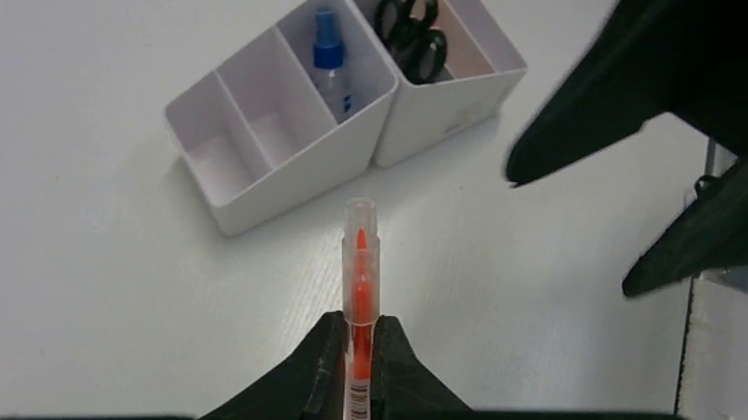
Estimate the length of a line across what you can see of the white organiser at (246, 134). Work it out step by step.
True span: about 14.5 cm
Edges: (301, 5), (381, 165)
Apparent span = sqrt((381 - 301)^2 + (165 - 5)^2) = 179 px
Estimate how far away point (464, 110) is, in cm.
45.5
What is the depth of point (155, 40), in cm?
48.7
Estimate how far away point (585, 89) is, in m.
0.144
